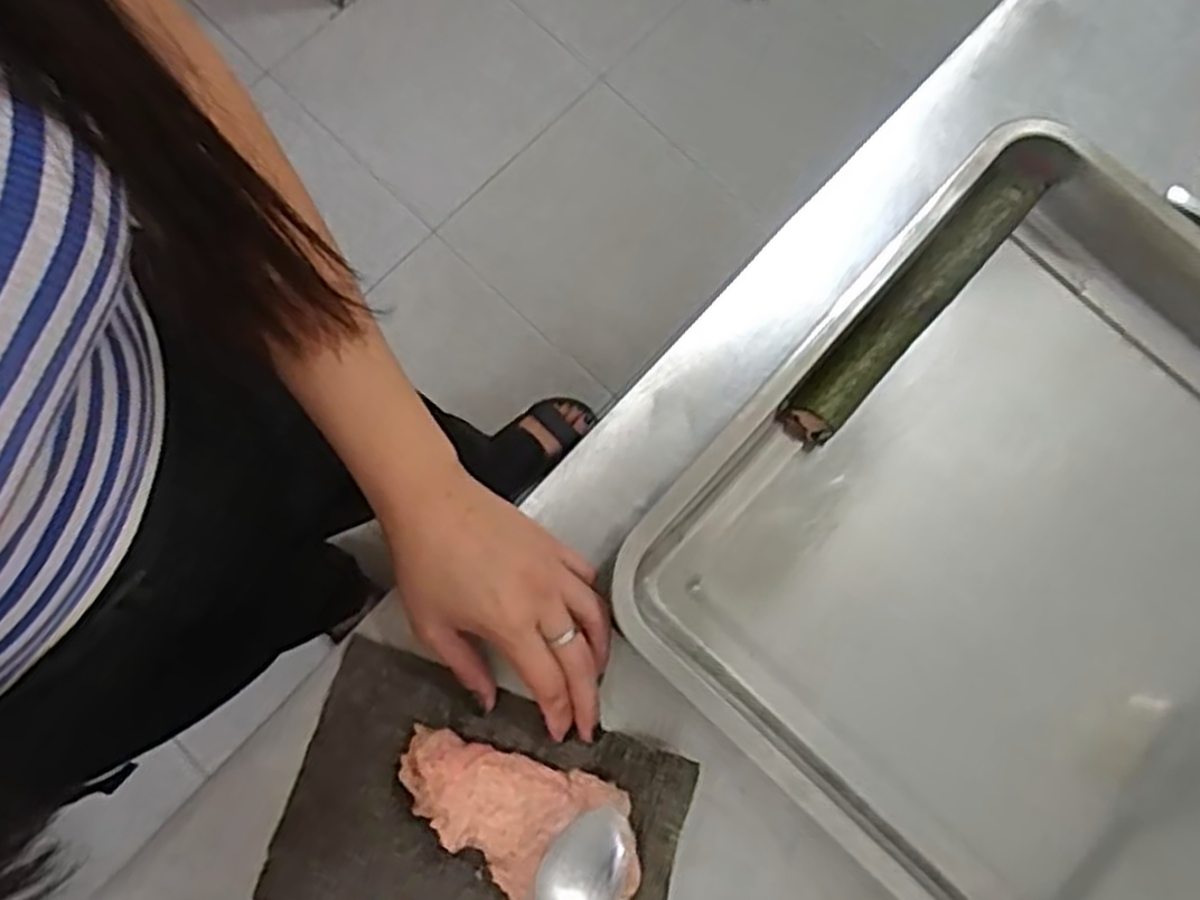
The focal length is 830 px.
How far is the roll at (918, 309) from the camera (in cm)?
49.1
